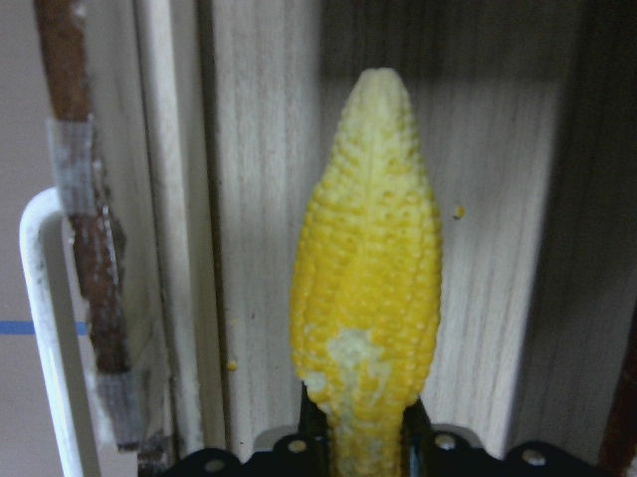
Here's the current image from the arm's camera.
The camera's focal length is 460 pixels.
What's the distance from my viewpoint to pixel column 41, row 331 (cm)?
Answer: 15.3
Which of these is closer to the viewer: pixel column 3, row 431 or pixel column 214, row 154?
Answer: pixel column 214, row 154
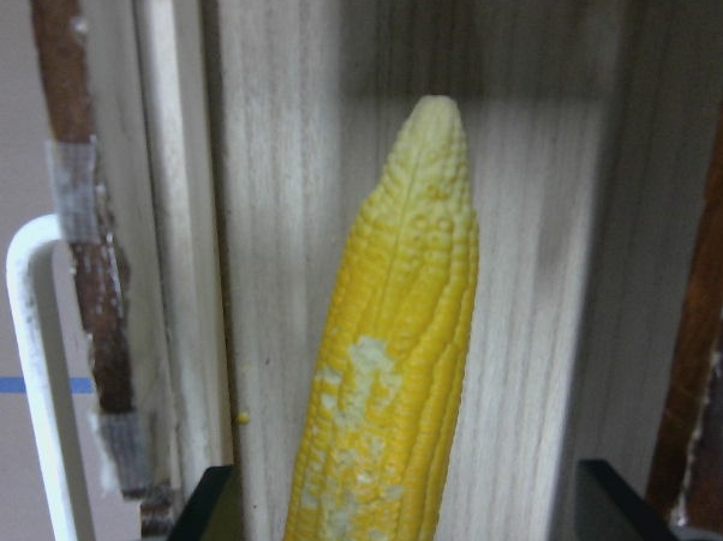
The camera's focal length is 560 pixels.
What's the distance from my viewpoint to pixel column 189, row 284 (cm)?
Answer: 15.8
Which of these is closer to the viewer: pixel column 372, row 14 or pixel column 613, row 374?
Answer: pixel column 372, row 14
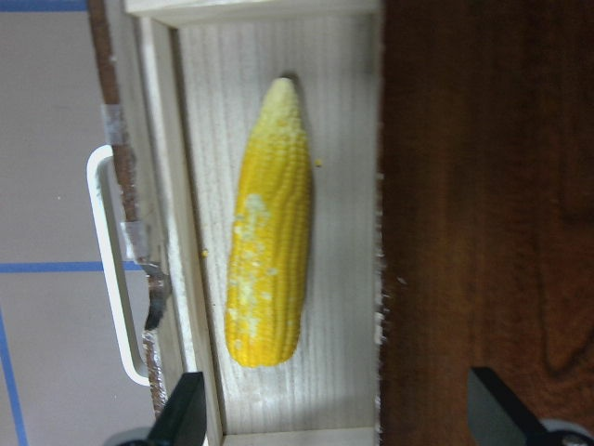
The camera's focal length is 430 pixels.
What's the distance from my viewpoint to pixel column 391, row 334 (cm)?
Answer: 22.9
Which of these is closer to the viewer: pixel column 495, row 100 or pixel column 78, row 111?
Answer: pixel column 495, row 100
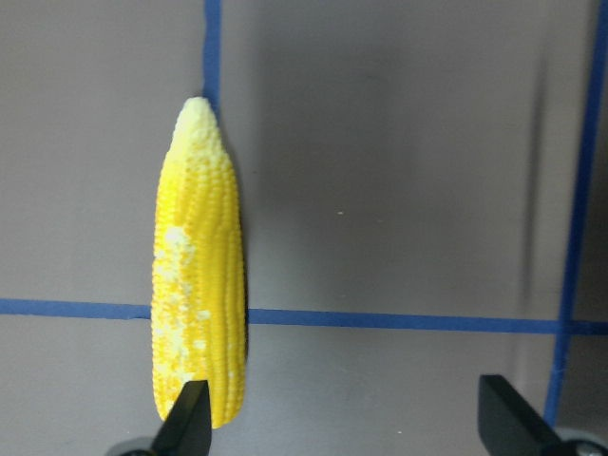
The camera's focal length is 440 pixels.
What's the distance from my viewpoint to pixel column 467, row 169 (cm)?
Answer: 28.3
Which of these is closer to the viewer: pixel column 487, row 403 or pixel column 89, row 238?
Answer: pixel column 487, row 403
